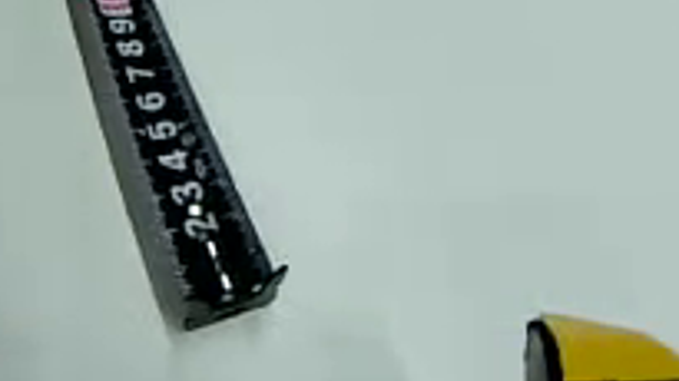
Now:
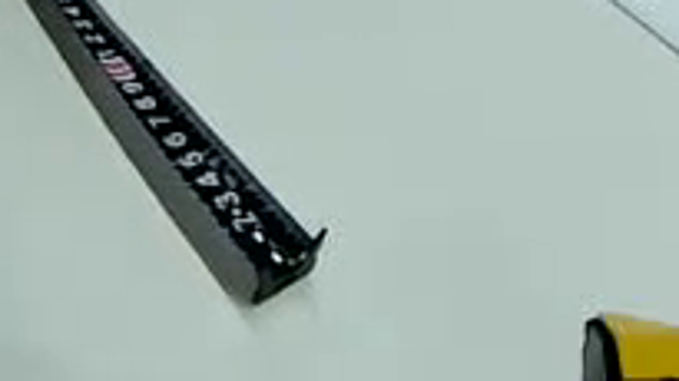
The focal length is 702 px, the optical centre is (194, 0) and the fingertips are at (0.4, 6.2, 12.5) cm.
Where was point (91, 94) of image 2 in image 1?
[76, 24]
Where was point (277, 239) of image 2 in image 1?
[232, 258]
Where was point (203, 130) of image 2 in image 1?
[186, 98]
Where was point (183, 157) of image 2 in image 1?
[153, 126]
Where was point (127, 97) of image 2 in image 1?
[110, 37]
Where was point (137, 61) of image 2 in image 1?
out of view
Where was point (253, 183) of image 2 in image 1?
[223, 178]
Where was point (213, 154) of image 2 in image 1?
[189, 128]
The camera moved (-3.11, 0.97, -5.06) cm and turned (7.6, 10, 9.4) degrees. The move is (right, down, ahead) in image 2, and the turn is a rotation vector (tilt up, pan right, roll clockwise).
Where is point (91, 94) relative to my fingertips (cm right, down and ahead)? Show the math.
Match in image 1: (76, 24)
Lens distortion: small
With the camera's turn undone = (76, 24) rotated by (-7.6, -10, -9.4) degrees = (-44, 152)
Disparity in x = -44 - 91 = -135 px
Pixels from centre = -44 - 194 = -238 px
Depth = (focal length × move right - pixels from centre × move ahead) / disparity = (702 × (-3.11) - (-238) × (-5.06)) / (-135) = (-2183.22 - 1204.28) / (-135) = -3387.5 / (-135) = 25.1 cm
Right of the camera = (x - centre x) × depth / focal length = (91 - 194) × 25.1 / 702 = -3.7 cm
Down from the camera = (y - centre y) × depth / focal length = (94 - 0) × 25.1 / 702 = 3.4 cm
From the fingertips = (right, down, depth) - fingertips = (-3.7, 3.4, 25.1) - (0.4, 6.2, 12.5) = (-4.1, -2.8, 12.6) cm
Would the fingertips close on that exact spot? no
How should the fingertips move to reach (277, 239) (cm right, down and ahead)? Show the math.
Match in image 1: (232, 258)
Lens distortion: small
With the camera's turn undone = (232, 258) rotated by (-7.6, -10, -9.4) degrees = (160, 370)
Disparity in y = 370 - 239 = 131 px
Pixels from centre = 370 - 0 = 370 px
Depth = (focal length × move down - pixels from centre × move ahead) / disparity = (702 × 0.97 - 370 × (-5.06)) / 131 = (680.94 - (-1872.2)) / 131 = 2553.14 / 131 = 19.5 cm
Right of the camera ≈ 2.4 cm
Down from the camera ≈ 6.9 cm
From the fingertips = (right, down, depth) - fingertips = (2.4, 6.9, 19.5) - (0.4, 6.2, 12.5) = (2.0, 0.7, 7.0) cm
Would the fingertips close on that exact spot? no
